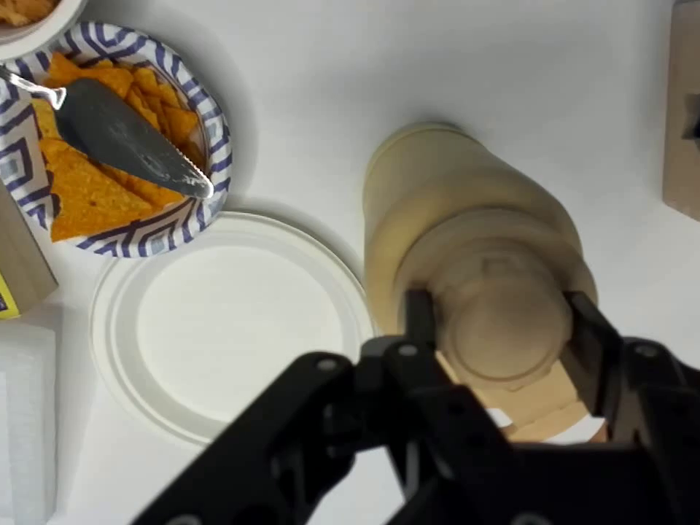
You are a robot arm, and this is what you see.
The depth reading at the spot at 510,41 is 35 cm.
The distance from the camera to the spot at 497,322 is 15 cm.
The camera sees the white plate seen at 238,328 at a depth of 44 cm.
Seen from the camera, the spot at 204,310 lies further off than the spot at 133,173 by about 7 cm.
